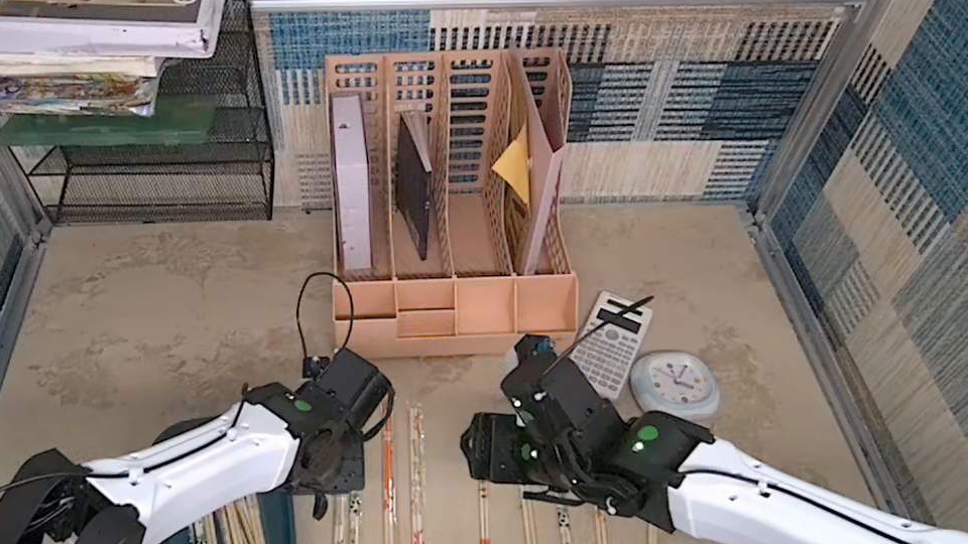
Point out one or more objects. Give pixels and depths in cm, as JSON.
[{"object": "black notebook in organizer", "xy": [412, 143], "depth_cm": 107.0}, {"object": "green folder on rack", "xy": [177, 122], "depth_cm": 104.9}, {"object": "white binder in organizer", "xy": [349, 139], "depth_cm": 103.9}, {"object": "stack of colourful magazines", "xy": [5, 84], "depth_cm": 84.0}, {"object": "black wire shelf rack", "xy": [231, 178], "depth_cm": 122.2}, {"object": "white folio book", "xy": [143, 1], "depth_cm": 84.7}]
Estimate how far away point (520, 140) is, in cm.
92.4
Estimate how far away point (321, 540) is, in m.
0.91
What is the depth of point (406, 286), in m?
1.02
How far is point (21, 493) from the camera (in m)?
0.48
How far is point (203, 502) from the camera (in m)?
0.55
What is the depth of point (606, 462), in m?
0.59
